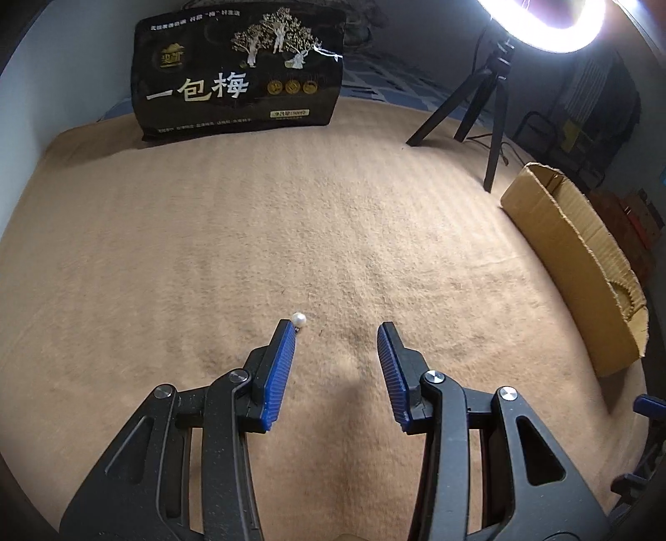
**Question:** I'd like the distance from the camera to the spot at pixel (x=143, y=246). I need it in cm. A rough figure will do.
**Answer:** 15

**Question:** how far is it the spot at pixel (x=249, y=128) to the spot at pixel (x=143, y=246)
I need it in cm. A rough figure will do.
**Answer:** 18

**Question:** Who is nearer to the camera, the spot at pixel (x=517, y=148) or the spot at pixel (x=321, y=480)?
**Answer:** spot at pixel (x=321, y=480)

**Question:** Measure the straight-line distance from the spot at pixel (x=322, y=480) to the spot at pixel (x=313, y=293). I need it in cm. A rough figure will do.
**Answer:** 11

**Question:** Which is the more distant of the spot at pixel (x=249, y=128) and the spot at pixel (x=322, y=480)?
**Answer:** spot at pixel (x=249, y=128)

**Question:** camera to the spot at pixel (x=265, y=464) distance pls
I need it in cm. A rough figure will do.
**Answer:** 9

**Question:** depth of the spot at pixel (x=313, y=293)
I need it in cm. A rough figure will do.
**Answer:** 15

